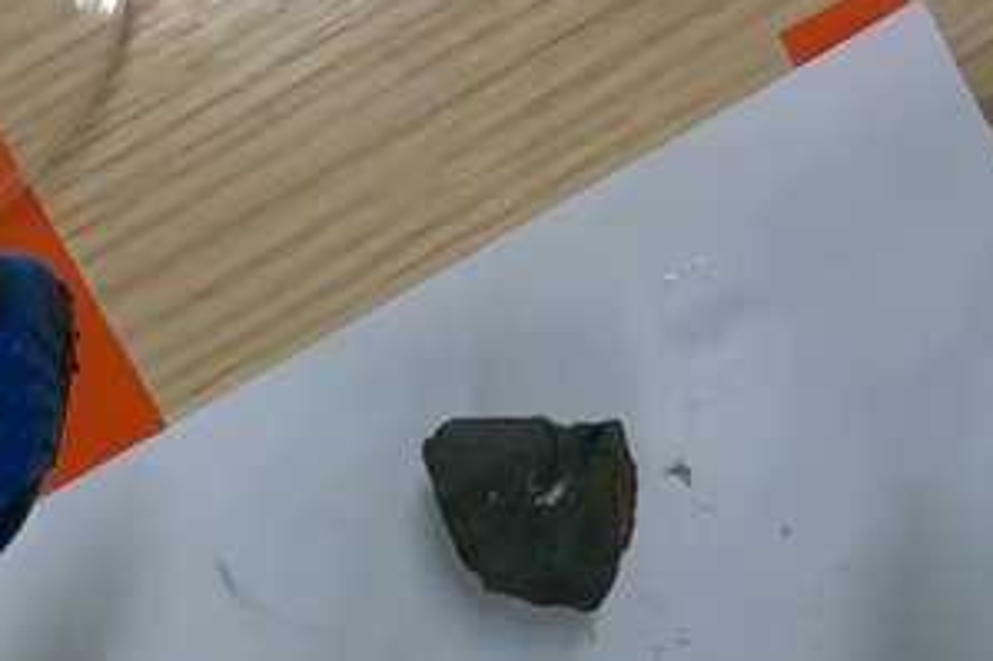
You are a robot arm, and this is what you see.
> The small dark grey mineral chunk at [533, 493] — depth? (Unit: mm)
Approx. 150mm
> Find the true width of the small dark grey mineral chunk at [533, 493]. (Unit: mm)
Approx. 24mm
